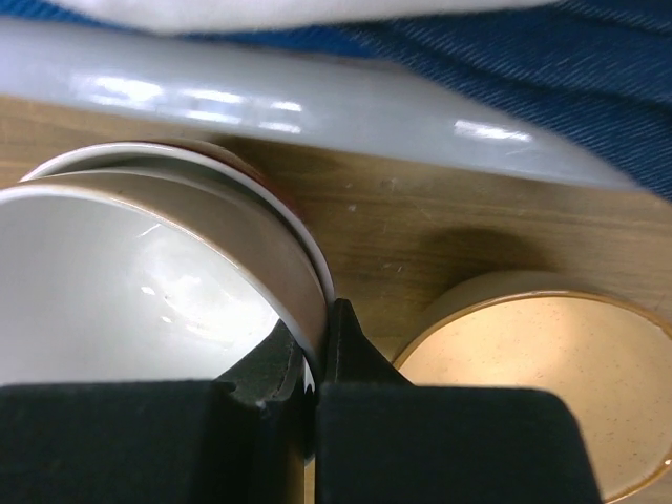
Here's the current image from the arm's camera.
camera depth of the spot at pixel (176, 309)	16.2 cm.
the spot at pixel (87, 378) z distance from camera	14.8 cm.
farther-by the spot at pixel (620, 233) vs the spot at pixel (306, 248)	5.1 cm.
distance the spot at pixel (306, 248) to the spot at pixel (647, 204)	15.4 cm.
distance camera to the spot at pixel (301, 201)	19.2 cm.
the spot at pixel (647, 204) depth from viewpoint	17.8 cm.
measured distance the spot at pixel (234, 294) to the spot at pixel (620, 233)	17.1 cm.
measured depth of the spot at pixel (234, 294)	16.0 cm.
